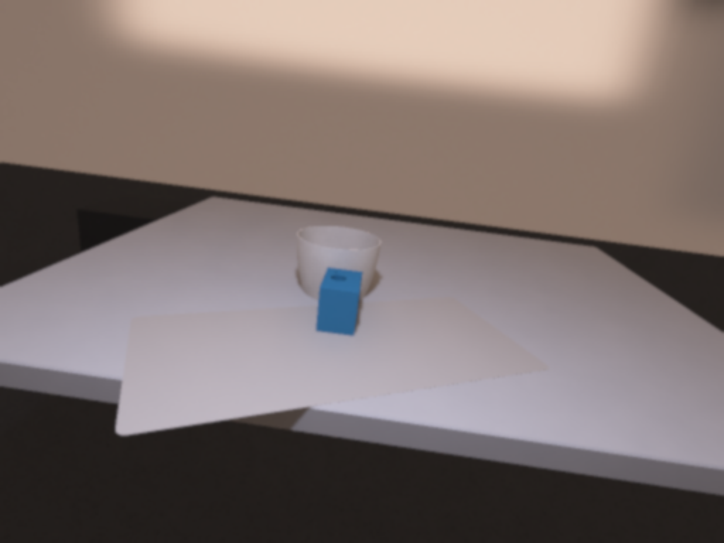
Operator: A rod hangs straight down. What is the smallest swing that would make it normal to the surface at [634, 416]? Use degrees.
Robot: 0
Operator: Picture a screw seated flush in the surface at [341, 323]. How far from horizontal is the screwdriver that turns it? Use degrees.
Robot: 0
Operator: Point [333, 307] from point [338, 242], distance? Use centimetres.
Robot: 19
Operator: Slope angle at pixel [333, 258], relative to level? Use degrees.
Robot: 87
